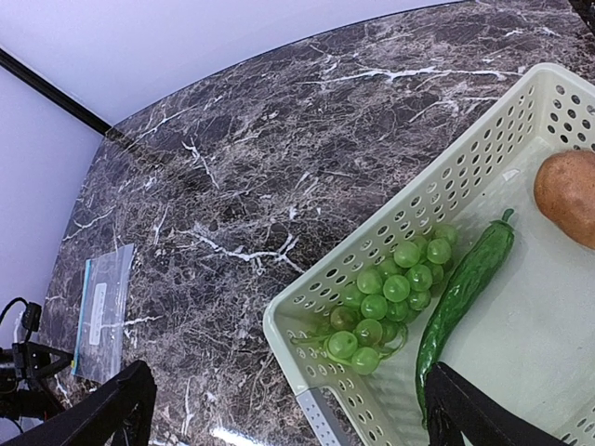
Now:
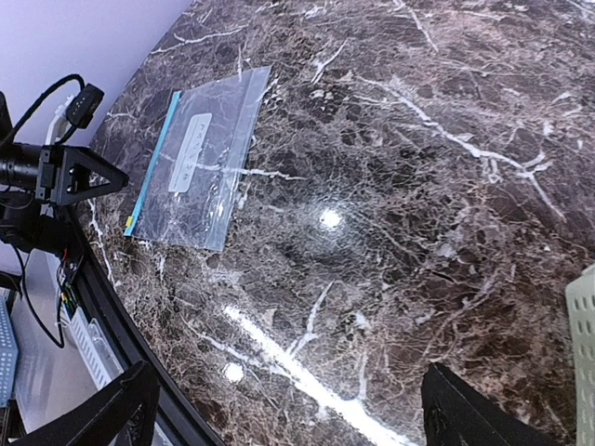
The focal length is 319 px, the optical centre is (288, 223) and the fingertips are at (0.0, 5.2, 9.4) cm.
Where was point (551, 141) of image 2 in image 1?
[296, 221]
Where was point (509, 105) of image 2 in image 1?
[264, 209]
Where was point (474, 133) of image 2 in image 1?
[244, 243]
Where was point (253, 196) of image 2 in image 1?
[140, 338]
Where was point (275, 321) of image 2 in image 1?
[170, 413]
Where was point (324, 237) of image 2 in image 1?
[179, 350]
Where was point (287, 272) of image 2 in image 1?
[167, 380]
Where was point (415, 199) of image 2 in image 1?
[218, 307]
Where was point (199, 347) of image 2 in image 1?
out of view
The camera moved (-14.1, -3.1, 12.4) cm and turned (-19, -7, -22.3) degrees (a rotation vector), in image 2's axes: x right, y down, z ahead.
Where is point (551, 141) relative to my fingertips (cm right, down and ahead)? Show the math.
Same point in image 1: (296, 221)
Lens distortion: too large to triangulate
Depth: about 18.8 cm
Right of the camera: about 20.9 cm
Down from the camera: about -6.5 cm
Offset = (right, down, depth) - fingertips = (20.9, -6.5, 18.8) - (0.0, 5.2, 9.4) = (20.9, -11.7, 9.4) cm
Would closing now pinch that exact spot? no
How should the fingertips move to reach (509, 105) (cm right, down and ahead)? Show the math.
Same point in image 1: (264, 209)
Lens distortion: too large to triangulate
Depth: about 21.2 cm
Right of the camera: about 18.7 cm
Down from the camera: about -10.0 cm
Offset = (right, down, depth) - fingertips = (18.7, -10.0, 21.2) - (0.0, 5.2, 9.4) = (18.7, -15.2, 11.8) cm
Would closing now pinch that exact spot? no
